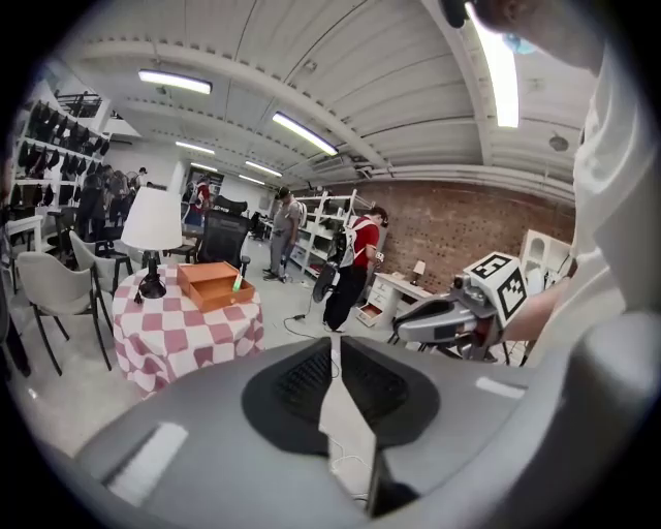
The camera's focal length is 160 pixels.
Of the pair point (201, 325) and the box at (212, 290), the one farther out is the box at (212, 290).
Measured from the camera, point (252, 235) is 5.43 m away.
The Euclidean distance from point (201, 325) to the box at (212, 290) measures 0.22 m.
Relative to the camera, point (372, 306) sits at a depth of 2.37 m.
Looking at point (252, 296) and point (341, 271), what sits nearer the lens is point (252, 296).
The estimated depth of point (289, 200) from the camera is 2.32 m.
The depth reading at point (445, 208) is 2.10 m.
